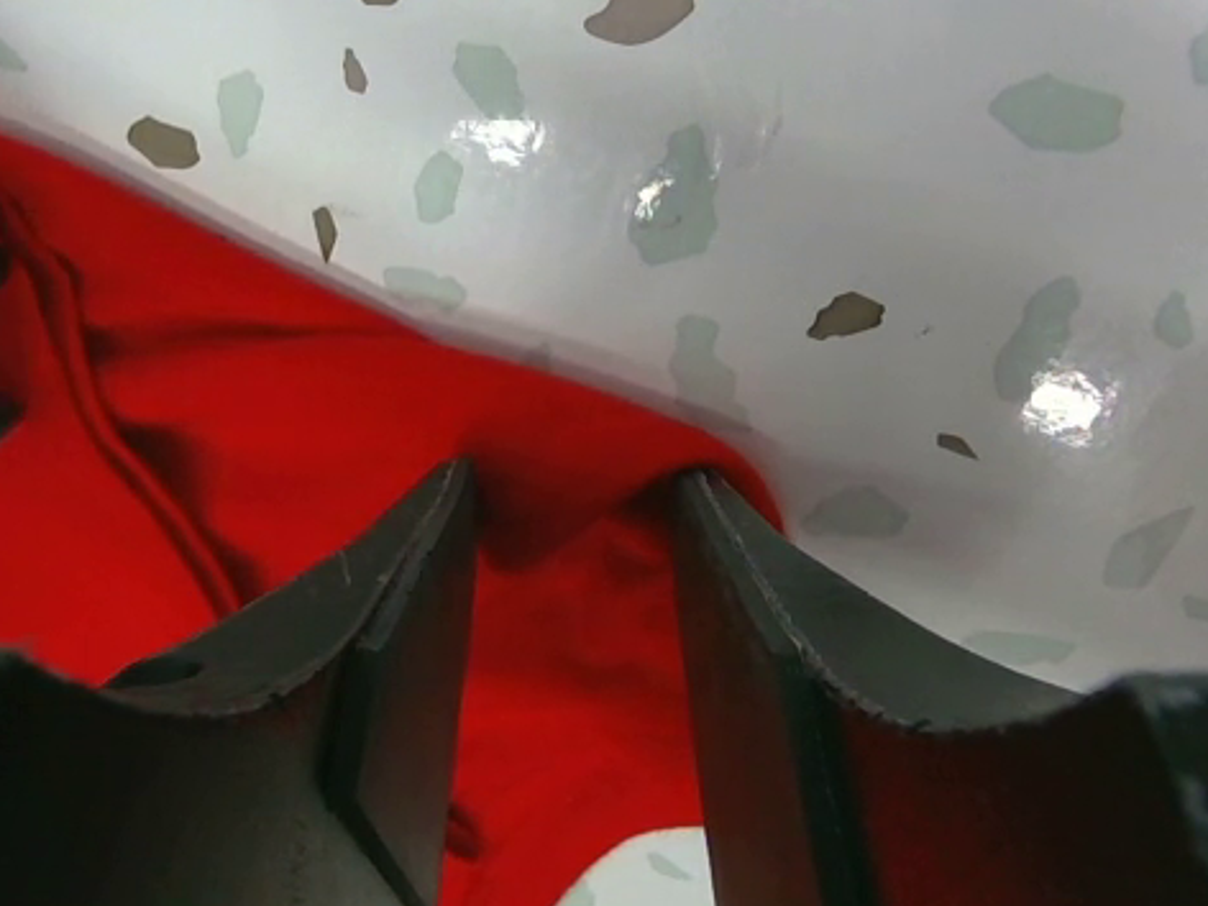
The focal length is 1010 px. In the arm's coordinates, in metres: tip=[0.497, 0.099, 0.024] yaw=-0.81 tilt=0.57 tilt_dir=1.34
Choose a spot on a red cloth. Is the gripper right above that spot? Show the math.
Red cloth: at (229, 415)
Spot straight below the gripper: (576, 475)
Gap right in the picture ≈ -0.062 m
Gap up in the picture ≈ 0.001 m
Picture right, in the arm's axes = (cos(yaw), sin(yaw)) = (cos(-0.81), sin(-0.81)) = (0.689, -0.724)
Picture up, in the arm's axes = (-sin(yaw), cos(yaw)) = (0.724, 0.689)
Move = gap right × picture right + gap up × picture up = -0.062 × (0.689, -0.724) + 0.001 × (0.724, 0.689) = (-0.042, 0.046) m
New position = tip + move = (0.497, 0.099) + (-0.042, 0.046) = (0.455, 0.145) m
Distance to move = √((-0.042)² + 0.046²) = 0.062 m
Lined up (within 0.02 m)? 0.062 ≥ 0.02, so no
